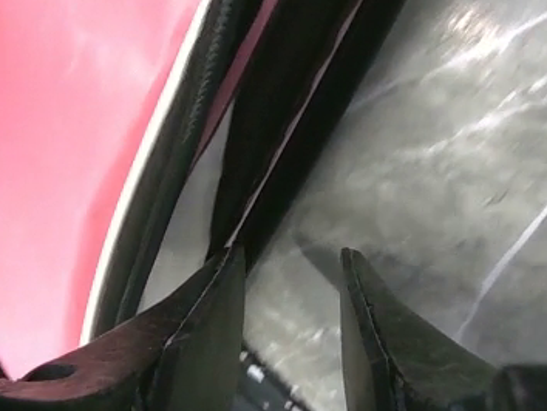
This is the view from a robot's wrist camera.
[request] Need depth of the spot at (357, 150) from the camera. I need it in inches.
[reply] 5.7 inches
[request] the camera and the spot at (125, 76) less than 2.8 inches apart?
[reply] no
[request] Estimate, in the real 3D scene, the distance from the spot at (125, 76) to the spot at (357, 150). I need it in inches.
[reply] 2.3 inches
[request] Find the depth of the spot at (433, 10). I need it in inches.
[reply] 4.9 inches
